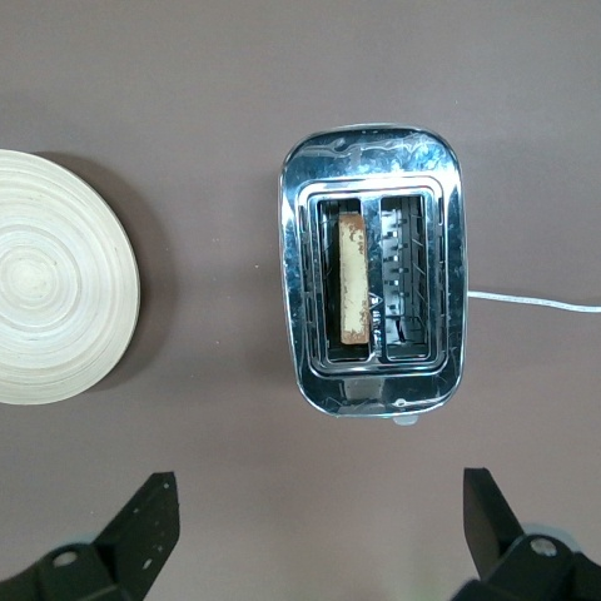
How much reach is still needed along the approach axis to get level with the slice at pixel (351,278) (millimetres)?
225 millimetres
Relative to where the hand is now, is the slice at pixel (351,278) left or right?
Right
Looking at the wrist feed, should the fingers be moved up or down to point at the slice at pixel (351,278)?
Up
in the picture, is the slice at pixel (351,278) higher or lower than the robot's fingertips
Higher
